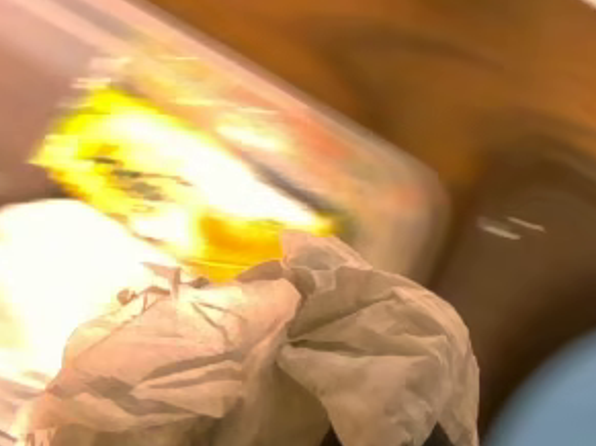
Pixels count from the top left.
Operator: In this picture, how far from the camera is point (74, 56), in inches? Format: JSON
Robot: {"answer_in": 12.3}
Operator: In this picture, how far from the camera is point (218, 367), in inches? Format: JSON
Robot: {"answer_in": 3.9}
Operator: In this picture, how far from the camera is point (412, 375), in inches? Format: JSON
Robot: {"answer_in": 3.4}
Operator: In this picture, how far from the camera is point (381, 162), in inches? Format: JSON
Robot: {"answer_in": 12.7}
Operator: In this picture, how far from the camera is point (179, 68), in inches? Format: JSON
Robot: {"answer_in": 12.5}
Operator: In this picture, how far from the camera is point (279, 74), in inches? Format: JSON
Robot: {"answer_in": 12.8}
